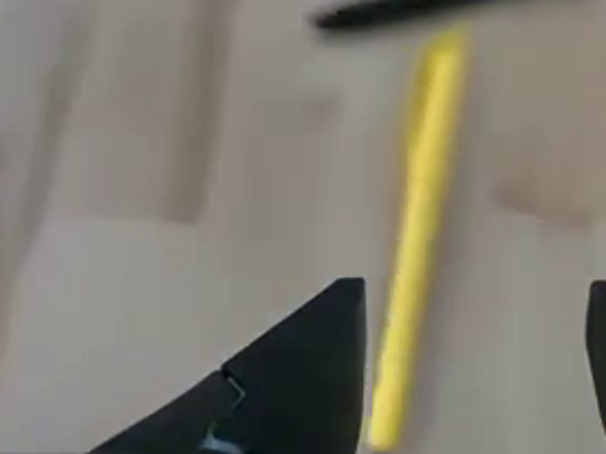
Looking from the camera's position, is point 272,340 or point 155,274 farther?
point 155,274

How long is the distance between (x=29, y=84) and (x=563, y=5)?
184mm

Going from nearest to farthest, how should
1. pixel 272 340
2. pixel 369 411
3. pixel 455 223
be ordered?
pixel 272 340 < pixel 369 411 < pixel 455 223

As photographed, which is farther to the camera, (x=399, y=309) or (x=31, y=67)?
(x=31, y=67)

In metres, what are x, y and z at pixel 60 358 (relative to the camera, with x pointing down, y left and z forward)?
(0.033, 0.061, 0.195)

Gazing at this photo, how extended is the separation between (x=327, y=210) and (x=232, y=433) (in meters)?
0.153

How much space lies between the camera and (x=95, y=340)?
0.197m

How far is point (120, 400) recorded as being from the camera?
0.192 m

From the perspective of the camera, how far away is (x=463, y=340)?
20.1 centimetres

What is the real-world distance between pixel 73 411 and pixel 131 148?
0.243 feet

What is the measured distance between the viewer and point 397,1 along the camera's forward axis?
24.0 cm

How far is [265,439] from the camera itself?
64 millimetres

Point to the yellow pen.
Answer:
(413, 236)

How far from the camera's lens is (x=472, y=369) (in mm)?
199

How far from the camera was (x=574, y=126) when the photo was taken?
233 mm

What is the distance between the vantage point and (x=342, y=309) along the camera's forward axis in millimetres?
94

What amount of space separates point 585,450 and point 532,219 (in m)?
0.070

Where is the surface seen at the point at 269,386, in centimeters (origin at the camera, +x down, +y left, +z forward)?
(1.6, 0.3, 7.3)
